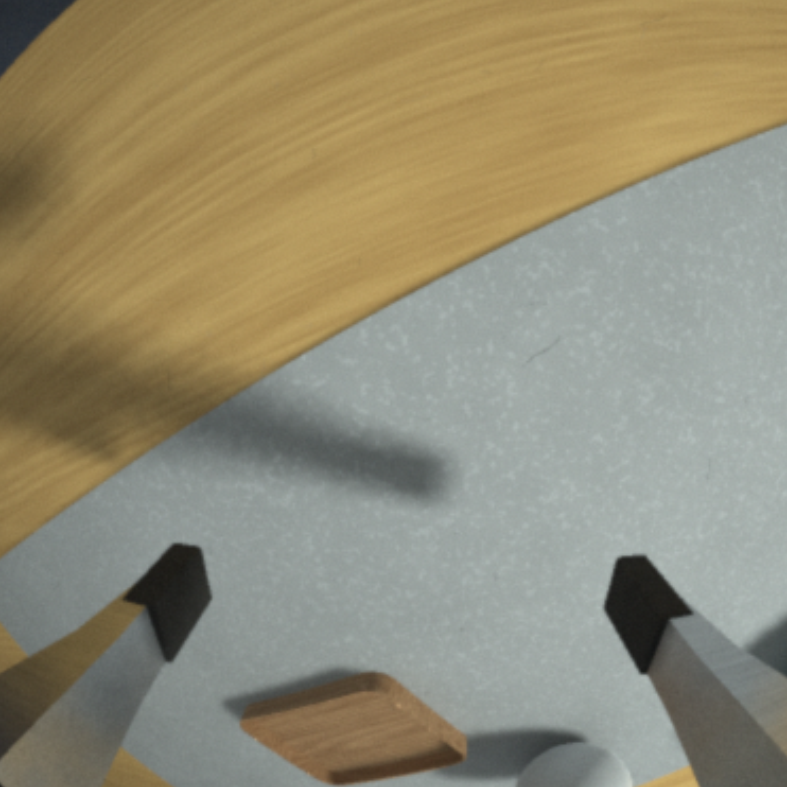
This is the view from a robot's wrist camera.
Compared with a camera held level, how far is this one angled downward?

Around 72 degrees.

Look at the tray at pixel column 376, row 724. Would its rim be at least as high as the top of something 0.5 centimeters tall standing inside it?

Yes.

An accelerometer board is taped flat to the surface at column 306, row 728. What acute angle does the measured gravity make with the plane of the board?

Around 90 degrees.

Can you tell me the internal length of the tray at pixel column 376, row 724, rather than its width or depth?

Around 10.2 centimeters.

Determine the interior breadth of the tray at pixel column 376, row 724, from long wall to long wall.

Around 8.2 centimeters.

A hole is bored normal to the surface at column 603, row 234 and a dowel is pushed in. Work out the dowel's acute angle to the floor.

Around 90 degrees.

